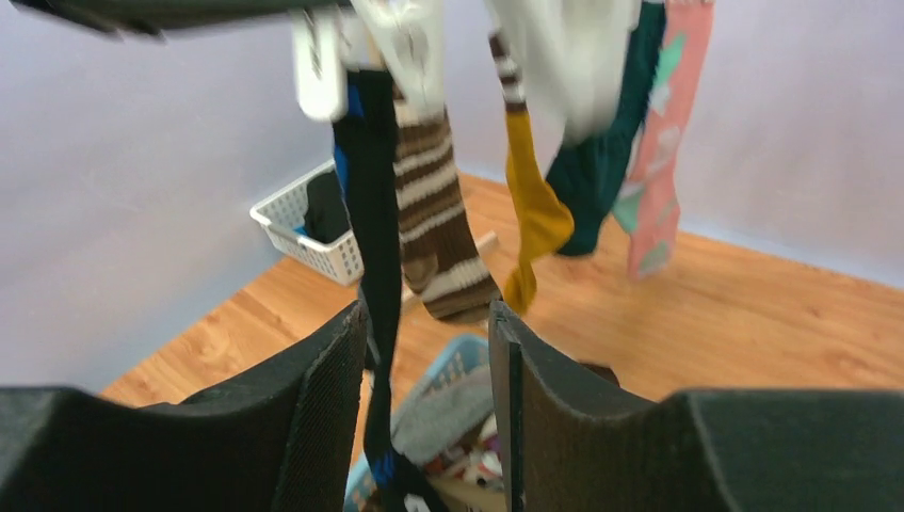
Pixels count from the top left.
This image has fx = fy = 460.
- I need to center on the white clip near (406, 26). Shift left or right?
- Left, no doubt.
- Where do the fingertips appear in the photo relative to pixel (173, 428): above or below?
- In the photo, the fingertips are above pixel (173, 428).
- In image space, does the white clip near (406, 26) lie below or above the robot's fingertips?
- In the frame, the white clip near (406, 26) is above the robot's fingertips.
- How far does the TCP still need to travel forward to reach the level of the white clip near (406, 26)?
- Around 11 centimetres forward.
